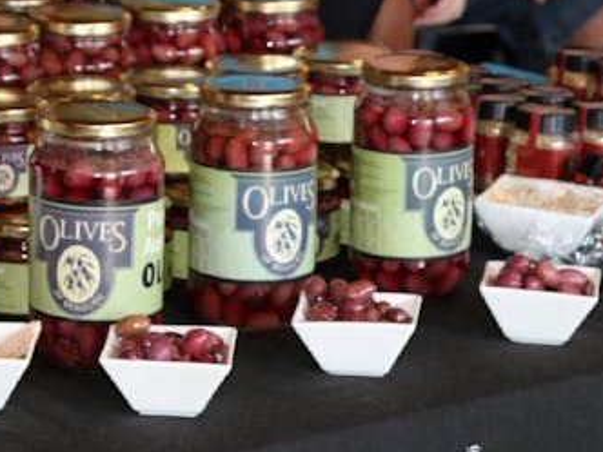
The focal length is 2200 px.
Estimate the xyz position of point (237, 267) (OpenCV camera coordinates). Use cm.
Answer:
(-4, 3, 152)

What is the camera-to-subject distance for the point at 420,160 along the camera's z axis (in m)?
1.58

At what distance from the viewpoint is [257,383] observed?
144 centimetres

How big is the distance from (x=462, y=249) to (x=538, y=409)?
0.21m

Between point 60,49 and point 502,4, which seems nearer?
point 60,49

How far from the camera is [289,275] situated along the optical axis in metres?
1.53

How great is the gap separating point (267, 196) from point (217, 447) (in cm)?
24

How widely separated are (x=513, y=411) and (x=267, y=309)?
195 mm

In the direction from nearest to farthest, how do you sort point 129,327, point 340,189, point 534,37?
point 129,327, point 340,189, point 534,37

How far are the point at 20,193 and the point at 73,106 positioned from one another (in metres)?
0.16

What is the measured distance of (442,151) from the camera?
62.5 inches

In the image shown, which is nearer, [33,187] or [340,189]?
[33,187]

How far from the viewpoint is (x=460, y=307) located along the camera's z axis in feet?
5.36

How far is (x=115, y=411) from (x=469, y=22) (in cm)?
267

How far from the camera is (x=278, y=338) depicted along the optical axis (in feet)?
5.02

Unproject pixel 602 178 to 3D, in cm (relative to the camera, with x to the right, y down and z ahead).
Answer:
(25, -4, 187)

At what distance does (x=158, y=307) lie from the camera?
147 centimetres

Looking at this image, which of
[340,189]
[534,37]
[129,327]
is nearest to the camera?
[129,327]

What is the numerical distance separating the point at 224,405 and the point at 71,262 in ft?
0.45

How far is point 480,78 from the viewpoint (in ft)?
6.66

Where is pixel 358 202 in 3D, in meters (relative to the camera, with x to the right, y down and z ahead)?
(0.04, -0.02, 1.62)

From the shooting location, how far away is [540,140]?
189 cm

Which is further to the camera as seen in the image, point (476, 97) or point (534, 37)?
point (534, 37)
